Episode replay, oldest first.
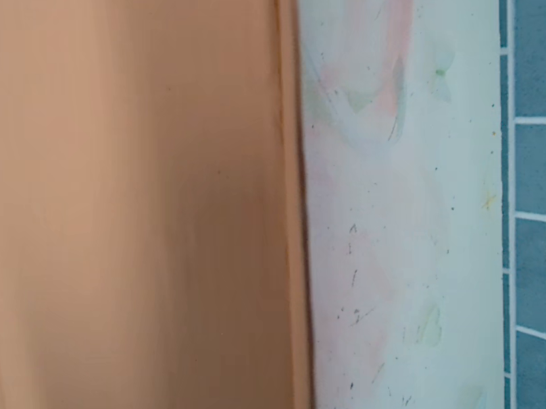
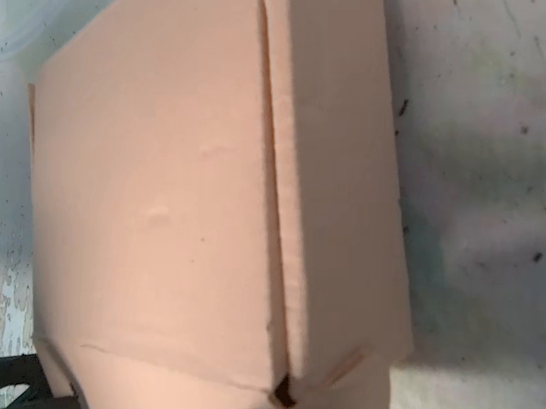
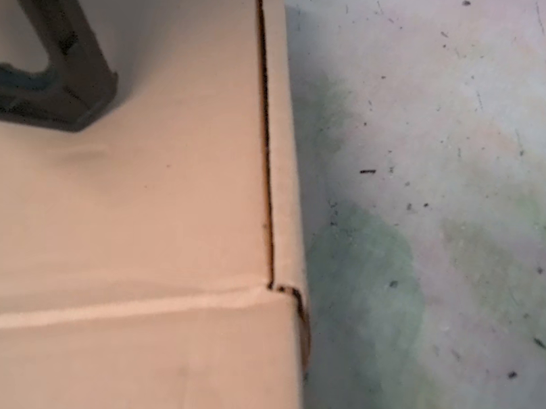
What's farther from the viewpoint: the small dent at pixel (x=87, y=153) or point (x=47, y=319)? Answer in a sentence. As for the small dent at pixel (x=87, y=153) and point (x=47, y=319), the farther away is the small dent at pixel (x=87, y=153).
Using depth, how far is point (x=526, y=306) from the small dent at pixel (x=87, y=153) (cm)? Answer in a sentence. The 3D distance between point (x=526, y=306) and the small dent at pixel (x=87, y=153) comes to 11.6 cm.
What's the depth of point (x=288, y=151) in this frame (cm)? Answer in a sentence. From the lens, point (x=288, y=151) is about 10.0 cm away.
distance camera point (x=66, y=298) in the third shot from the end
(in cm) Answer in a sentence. Point (x=66, y=298) in the third shot from the end is at a depth of 16.2 cm.
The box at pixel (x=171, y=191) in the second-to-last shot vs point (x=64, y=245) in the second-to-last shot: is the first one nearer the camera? Yes.
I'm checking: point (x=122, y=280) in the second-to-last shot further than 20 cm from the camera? No.
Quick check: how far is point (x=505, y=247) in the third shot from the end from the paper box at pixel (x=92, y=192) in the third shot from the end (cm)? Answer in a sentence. The straight-line distance between point (x=505, y=247) in the third shot from the end and the paper box at pixel (x=92, y=192) in the third shot from the end is 46.7 cm.
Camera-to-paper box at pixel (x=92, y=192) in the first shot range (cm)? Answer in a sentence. In camera coordinates, the paper box at pixel (x=92, y=192) in the first shot has a depth of 14.9 cm.
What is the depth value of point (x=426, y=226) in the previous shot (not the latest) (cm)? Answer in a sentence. Point (x=426, y=226) in the previous shot (not the latest) is at a depth of 12.7 cm.
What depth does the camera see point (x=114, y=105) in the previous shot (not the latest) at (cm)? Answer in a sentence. The estimated depth of point (x=114, y=105) in the previous shot (not the latest) from the camera is 14.0 cm.
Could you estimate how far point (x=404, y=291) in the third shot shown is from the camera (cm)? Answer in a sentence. Point (x=404, y=291) in the third shot shown sits 12.5 cm from the camera.
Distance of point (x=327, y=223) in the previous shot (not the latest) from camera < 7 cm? No.
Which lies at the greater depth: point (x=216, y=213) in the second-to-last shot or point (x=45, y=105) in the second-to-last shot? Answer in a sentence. Of point (x=216, y=213) in the second-to-last shot and point (x=45, y=105) in the second-to-last shot, the one sitting further away is point (x=45, y=105) in the second-to-last shot.
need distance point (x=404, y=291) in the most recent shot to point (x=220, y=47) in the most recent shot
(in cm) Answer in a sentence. The distance from point (x=404, y=291) in the most recent shot to point (x=220, y=47) in the most recent shot is 7.9 cm.
